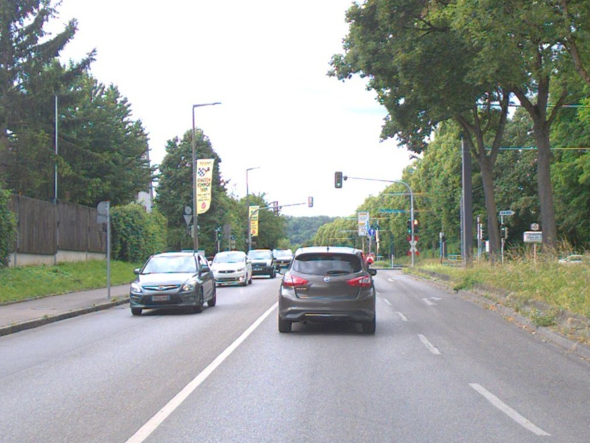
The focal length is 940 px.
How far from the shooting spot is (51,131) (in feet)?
144

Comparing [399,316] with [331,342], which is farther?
[399,316]

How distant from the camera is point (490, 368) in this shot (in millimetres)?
12042

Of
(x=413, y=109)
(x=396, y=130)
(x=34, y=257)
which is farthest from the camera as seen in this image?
(x=34, y=257)

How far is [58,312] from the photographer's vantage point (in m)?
23.9

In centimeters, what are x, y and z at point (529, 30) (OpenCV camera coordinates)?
(508, -393, 2027)

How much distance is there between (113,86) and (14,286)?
1163 inches

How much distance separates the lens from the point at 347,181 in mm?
61533

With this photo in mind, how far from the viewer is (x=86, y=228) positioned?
147 ft

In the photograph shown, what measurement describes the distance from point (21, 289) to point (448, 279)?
1880cm

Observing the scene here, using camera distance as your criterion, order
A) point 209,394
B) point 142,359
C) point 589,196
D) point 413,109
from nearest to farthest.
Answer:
1. point 209,394
2. point 142,359
3. point 413,109
4. point 589,196

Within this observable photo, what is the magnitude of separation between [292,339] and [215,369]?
4.04 meters

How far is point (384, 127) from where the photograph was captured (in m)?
36.1

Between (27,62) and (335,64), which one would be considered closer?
(335,64)

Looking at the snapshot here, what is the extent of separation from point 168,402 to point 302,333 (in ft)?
24.5

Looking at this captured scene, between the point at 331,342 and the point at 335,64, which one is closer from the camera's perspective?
the point at 331,342

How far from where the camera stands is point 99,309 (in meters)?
26.7

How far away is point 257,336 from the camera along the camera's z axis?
16.3 metres

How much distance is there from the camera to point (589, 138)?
58.9 m

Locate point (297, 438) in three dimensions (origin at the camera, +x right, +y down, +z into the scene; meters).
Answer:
(0.02, 1.64, 7.45)

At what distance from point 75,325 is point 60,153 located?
966 inches

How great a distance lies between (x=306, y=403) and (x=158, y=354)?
5387 mm

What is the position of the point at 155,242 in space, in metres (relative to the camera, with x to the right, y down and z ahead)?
(-8.42, 1.23, 57.55)
